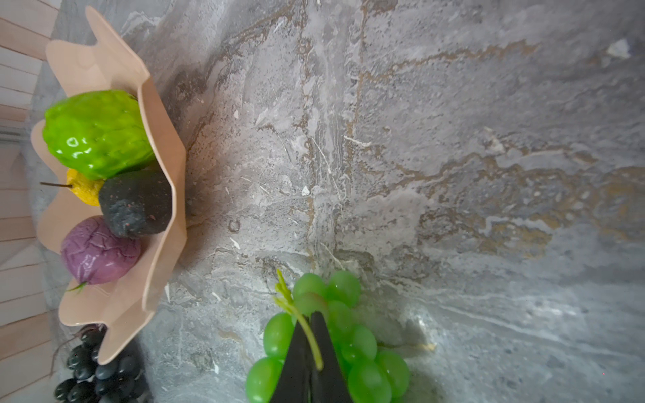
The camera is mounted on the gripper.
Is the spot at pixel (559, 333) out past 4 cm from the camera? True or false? True.
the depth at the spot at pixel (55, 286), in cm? Looks like 48.3 cm.
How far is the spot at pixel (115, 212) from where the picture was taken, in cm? That's 16.7 cm.
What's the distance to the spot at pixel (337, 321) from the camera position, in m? Around 0.106 m.
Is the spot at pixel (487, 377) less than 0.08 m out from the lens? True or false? False.
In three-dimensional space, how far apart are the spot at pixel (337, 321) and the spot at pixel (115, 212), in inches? It comes to 6.8 in.
